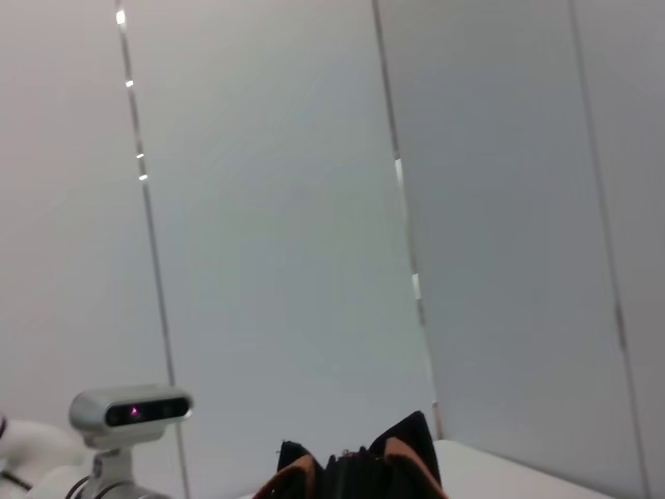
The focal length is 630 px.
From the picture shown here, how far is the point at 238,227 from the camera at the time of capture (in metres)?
0.925

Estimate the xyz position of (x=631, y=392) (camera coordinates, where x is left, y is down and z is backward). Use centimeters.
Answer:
(-30.0, 14.6, -65.4)

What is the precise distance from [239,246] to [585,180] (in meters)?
0.483

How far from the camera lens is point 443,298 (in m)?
0.954

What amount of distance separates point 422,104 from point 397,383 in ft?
1.433

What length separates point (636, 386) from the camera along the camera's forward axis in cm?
64.6

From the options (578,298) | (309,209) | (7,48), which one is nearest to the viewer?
(578,298)

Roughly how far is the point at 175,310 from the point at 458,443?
18.86 inches

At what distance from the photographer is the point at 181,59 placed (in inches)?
35.93

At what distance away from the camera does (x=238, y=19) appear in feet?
3.115

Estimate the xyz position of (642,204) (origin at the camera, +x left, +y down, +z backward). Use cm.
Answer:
(-29.5, -4.6, -61.9)

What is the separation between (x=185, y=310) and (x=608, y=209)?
0.562m

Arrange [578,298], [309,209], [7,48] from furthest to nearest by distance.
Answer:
[309,209] → [7,48] → [578,298]

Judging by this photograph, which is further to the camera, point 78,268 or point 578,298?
point 78,268

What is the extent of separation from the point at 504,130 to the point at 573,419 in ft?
1.166

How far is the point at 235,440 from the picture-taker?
0.906 metres

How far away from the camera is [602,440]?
0.698 m

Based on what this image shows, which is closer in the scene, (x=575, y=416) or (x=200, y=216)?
(x=575, y=416)

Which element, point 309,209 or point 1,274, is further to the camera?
point 309,209

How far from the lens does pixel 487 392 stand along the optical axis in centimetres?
88.2

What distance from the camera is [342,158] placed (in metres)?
0.994

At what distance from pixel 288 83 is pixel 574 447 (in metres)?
0.643

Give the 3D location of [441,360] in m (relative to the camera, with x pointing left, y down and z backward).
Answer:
(-0.159, 0.171, -0.985)
